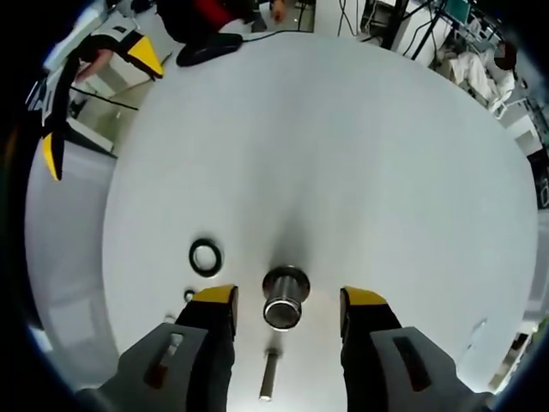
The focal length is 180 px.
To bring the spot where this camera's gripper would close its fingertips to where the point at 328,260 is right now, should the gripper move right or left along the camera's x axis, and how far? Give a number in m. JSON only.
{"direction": "right", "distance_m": 0.036}

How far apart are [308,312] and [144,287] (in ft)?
0.592

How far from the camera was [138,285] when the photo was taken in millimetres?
151

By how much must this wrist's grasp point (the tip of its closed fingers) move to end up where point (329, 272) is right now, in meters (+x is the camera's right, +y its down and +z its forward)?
(0.036, -0.009, 0.016)

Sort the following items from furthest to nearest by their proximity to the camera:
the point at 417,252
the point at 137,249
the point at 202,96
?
the point at 202,96 → the point at 137,249 → the point at 417,252

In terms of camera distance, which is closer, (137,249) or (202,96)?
(137,249)

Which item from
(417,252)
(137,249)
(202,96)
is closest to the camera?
(417,252)

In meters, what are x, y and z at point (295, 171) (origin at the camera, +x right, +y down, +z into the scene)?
(0.012, -0.034, 0.156)

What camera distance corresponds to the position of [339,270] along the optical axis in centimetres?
14.1

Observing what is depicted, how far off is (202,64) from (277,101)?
6.20 inches

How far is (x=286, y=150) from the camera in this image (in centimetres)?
15.9

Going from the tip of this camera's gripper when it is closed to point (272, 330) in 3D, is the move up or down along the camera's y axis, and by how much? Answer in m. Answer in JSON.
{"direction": "down", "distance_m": 0.047}

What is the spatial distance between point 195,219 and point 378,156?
18.5 cm

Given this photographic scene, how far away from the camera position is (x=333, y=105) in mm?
164

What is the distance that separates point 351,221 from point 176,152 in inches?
7.51

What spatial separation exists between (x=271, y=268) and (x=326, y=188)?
0.082 meters

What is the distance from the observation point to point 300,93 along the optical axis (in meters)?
0.168

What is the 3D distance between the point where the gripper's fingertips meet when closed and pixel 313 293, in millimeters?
29

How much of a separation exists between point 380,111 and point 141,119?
31.9 centimetres

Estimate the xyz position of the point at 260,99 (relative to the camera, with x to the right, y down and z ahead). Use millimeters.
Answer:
(-23, -118, 170)

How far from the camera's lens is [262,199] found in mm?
154

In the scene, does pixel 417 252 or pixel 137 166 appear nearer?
pixel 417 252

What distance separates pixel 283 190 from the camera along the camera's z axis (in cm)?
15.4

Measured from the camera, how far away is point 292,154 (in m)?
0.158

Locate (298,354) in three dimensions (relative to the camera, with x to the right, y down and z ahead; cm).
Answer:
(1.6, 13.7, 13.1)

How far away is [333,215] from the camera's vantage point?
14.9 cm

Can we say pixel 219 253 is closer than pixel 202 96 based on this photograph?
Yes
